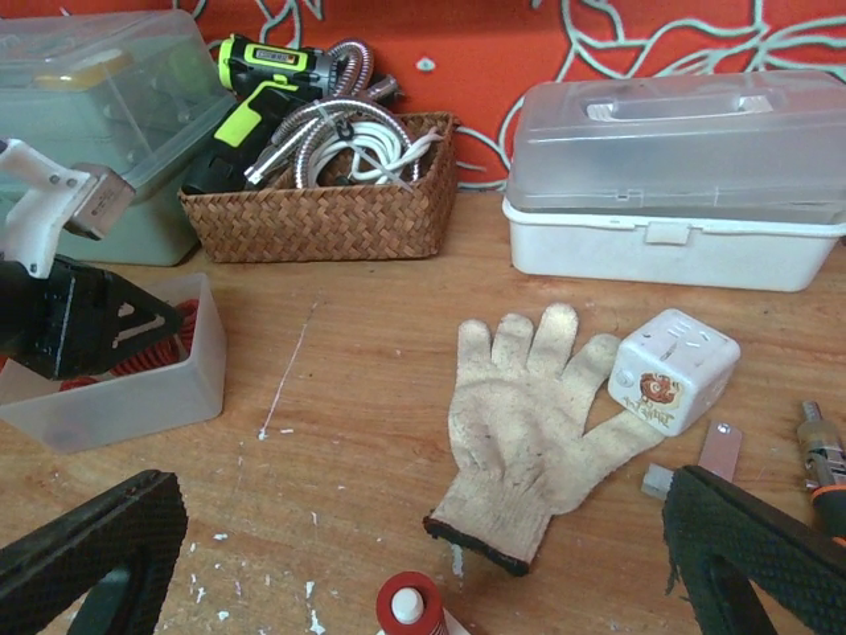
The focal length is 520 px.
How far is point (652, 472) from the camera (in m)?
0.31
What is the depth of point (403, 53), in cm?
57.0
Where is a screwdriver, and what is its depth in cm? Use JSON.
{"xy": [821, 443], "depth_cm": 31.3}
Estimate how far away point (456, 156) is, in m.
0.63
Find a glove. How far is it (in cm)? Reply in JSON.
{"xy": [530, 463], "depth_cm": 33.4}
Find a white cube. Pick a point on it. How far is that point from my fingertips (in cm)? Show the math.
Where the fingertips would meet: pixel (423, 492), depth ≈ 9.6 cm
White cube: pixel (674, 364), depth ≈ 31.8 cm
Forward = object depth - fingertip depth = 31.8 - 9.6 = 22.2 cm
Right of the fingertips ≈ 15.9 cm
Down from the fingertips ≈ -0.2 cm
Total distance = sqrt(forward^2 + right^2 + down^2) = sqrt(22.2^2 + 15.9^2 + (-0.2)^2) = 27.3 cm
